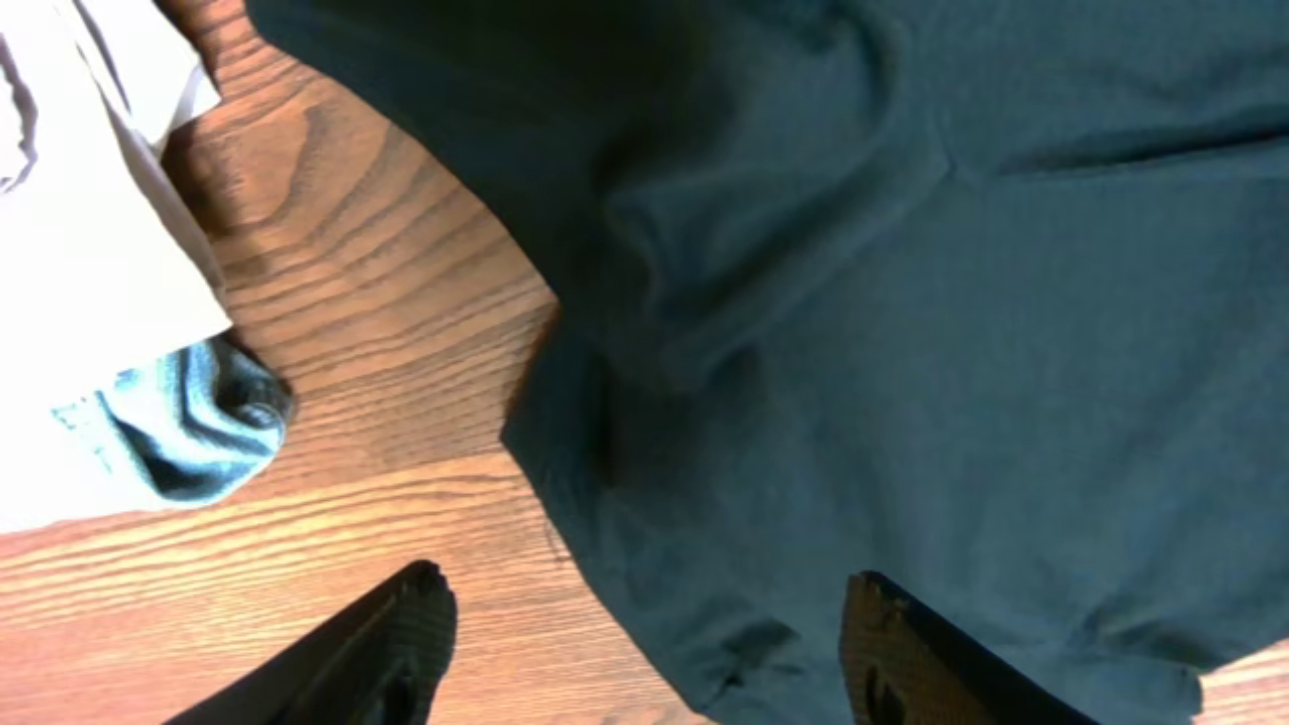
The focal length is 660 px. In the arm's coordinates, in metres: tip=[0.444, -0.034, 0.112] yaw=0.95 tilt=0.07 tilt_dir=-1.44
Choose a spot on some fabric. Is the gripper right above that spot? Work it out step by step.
Fabric: at (150, 446)
Going straight down, the gripper lands at: (664, 296)
Gap right in the picture ≈ -0.155 m
Gap up in the picture ≈ -0.042 m
Picture right, in the arm's axes = (cos(yaw), sin(yaw)) = (cos(0.95), sin(0.95)) = (0.582, 0.813)
Picture up, in the arm's axes = (-sin(yaw), cos(yaw)) = (-0.813, 0.582)
Move = gap right × picture right + gap up × picture up = -0.155 × (0.582, 0.813) + (-0.042) × (-0.813, 0.582) = (-0.056, -0.150) m
Goal = tip + move = (0.444, -0.034) + (-0.056, -0.150) = (0.388, -0.184) m
Distance to move = √((-0.056)² + (-0.150)²) = 0.160 m
Lined up (within 0.02 m)? 0.160 ≥ 0.02, so no
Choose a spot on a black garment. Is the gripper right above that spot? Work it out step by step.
Black garment: at (897, 224)
Going straight down, the gripper lands at: (664, 296)
Gap right in the picture ≈ 0.064 m
Gap up in the picture ≈ 0.022 m
Picture right, in the arm's axes = (cos(yaw), sin(yaw)) = (cos(0.95), sin(0.95)) = (0.582, 0.813)
Picture up, in the arm's axes = (-sin(yaw), cos(yaw)) = (-0.813, 0.582)
Move = gap right × picture right + gap up × picture up = 0.064 × (0.582, 0.813) + 0.022 × (-0.813, 0.582) = (0.019, 0.065) m
Goal = tip + move = (0.444, -0.034) + (0.019, 0.065) = (0.463, 0.031) m
Distance to move = √(0.019² + 0.065²) = 0.068 m
Lined up (within 0.02 m)? 0.068 ≥ 0.02, so no
